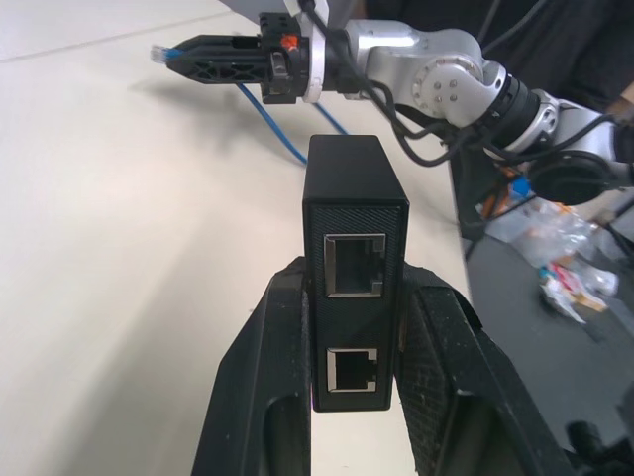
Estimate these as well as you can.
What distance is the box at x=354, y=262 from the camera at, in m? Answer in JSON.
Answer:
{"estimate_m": 0.077}
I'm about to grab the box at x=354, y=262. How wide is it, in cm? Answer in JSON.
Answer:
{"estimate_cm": 1.9}
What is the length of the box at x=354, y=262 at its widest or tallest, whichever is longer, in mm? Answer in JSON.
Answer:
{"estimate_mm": 69}
